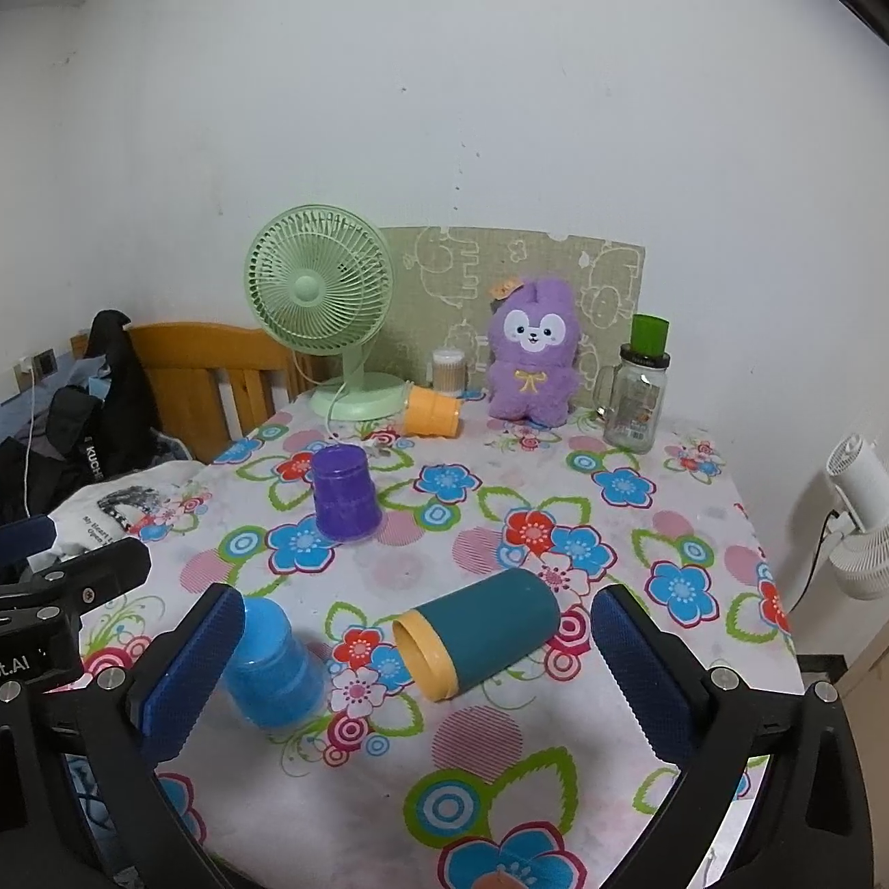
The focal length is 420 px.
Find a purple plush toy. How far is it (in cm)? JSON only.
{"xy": [535, 325], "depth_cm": 57.3}
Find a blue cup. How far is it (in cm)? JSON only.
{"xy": [277, 683], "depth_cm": 22.1}
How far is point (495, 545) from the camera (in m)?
0.40
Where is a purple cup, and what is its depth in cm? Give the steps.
Location: (345, 501)
Edges: (341, 444), (351, 540)
Apparent span = √((351 - 341)² + (540 - 444)²) = 97 px
True span ≈ 9.2 cm
Depth = focal length × true span / apparent span = 420 × 9.2 / 97 = 39.8 cm
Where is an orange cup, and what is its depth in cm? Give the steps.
Location: (429, 412)
Edges: (405, 409), (458, 414)
Apparent span = √((458 - 405)² + (414 - 409)²) = 53 px
True span ≈ 7.0 cm
Depth = focal length × true span / apparent span = 420 × 7.0 / 53 = 55.5 cm
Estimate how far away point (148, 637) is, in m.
0.30
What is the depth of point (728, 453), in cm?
61.8
